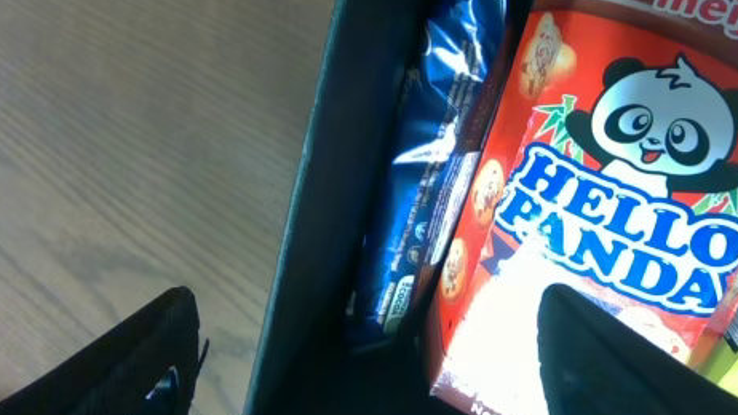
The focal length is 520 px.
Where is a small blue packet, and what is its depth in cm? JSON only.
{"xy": [449, 80], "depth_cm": 15.8}
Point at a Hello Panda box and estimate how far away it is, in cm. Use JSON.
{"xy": [670, 130], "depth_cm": 12.1}
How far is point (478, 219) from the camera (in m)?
0.152
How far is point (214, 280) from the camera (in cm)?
25.7
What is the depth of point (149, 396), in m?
0.076
